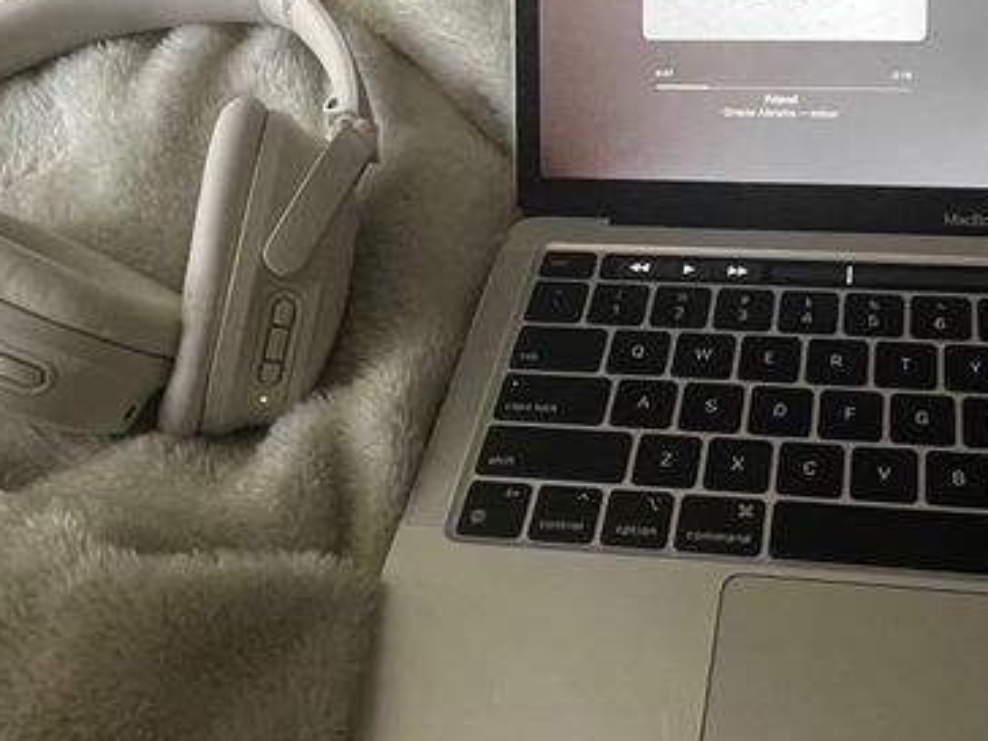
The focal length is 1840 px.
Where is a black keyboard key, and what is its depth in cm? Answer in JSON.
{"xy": [967, 544], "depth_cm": 45.4}
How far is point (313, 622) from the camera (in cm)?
43.1
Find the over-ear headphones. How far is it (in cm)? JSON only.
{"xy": [85, 297], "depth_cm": 42.9}
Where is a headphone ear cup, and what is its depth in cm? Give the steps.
Pixel: (242, 291)
Edge pixels: (229, 432), (275, 112)
Span in pixels = sqrt((275 - 229)^2 + (432 - 112)^2) = 323 px
True span: about 8.1 cm
Distance = focal length * true span / span in pixels = 1840 * 8.1 / 323 = 46.1 cm
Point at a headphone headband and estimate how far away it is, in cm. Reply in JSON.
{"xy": [69, 28], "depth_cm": 56.0}
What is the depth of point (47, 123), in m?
0.553
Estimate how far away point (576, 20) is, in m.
0.553
